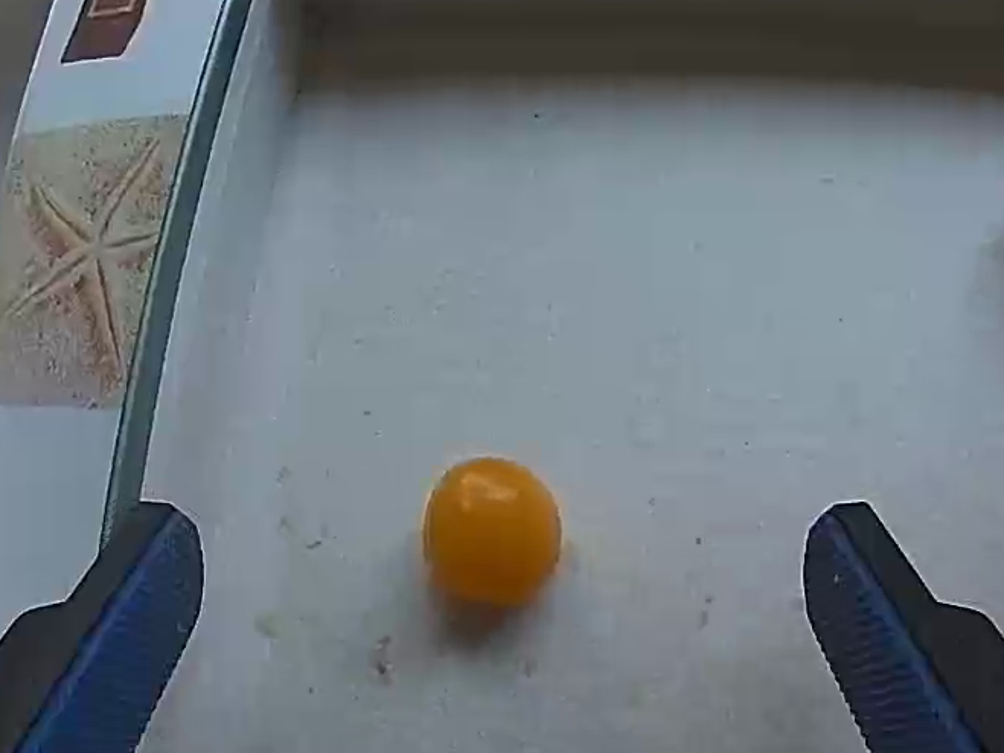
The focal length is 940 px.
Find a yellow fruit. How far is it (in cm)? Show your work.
Pixel: (488, 528)
Opposite edges: (422, 531), (559, 531)
Apparent size = 559 - 422 = 137 px
Physical size ≈ 2.0 cm
Distance from the camera = focal length · physical size / apparent size = 940 · 2.0 / 137 = 13.7 cm
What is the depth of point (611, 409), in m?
0.15
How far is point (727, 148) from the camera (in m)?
0.17
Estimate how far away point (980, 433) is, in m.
0.14
